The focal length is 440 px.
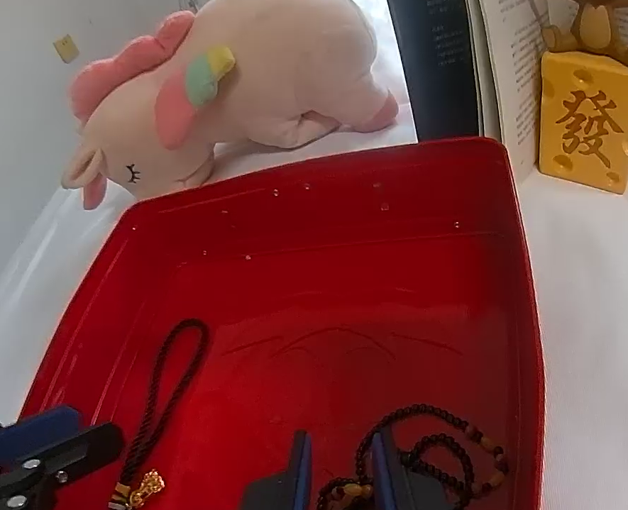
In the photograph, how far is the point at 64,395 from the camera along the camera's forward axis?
22.2cm

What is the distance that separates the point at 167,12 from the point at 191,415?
1.744 m

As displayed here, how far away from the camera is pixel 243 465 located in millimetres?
199

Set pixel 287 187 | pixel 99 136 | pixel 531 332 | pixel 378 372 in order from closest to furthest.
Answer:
pixel 531 332, pixel 378 372, pixel 287 187, pixel 99 136

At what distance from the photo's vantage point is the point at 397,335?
0.726 ft

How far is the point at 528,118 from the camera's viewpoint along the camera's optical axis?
0.804ft

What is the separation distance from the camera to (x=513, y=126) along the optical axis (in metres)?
0.234

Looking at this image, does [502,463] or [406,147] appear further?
[406,147]

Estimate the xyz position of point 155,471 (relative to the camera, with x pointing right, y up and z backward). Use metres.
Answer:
(-0.091, -0.116, -0.210)

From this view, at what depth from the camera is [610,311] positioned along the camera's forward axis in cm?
18.4

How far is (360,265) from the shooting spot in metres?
0.264

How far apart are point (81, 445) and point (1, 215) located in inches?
48.60

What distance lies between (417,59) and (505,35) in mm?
56

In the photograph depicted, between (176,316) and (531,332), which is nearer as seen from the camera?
(531,332)

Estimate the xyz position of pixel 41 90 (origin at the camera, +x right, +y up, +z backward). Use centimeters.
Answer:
(-87.9, 57.5, -115.1)

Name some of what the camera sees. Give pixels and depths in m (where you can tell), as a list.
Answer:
- dark bead necklace [438, 457]
- yellow block [591, 130]: 0.226 m
- pink plush unicorn [240, 67]: 0.315 m
- red tray [339, 166]: 0.237 m
- gold pendant [169, 400]: 0.241 m

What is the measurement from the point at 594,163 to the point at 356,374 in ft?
0.671

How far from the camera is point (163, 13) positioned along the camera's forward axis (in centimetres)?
149.8
